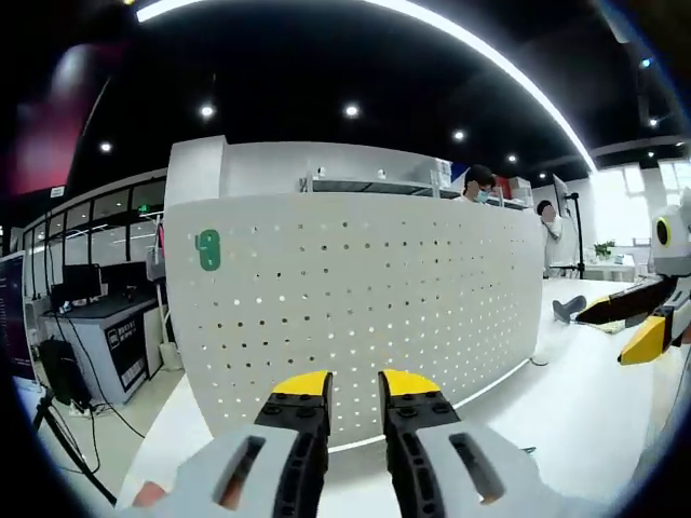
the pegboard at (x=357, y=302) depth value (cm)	27
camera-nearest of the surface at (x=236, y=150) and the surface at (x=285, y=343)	surface at (x=285, y=343)
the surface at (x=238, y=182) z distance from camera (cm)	239
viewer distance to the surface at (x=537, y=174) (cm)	374
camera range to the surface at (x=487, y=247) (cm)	34
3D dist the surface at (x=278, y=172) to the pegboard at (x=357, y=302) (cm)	273
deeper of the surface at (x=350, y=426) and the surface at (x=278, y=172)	surface at (x=278, y=172)
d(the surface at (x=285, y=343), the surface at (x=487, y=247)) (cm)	34
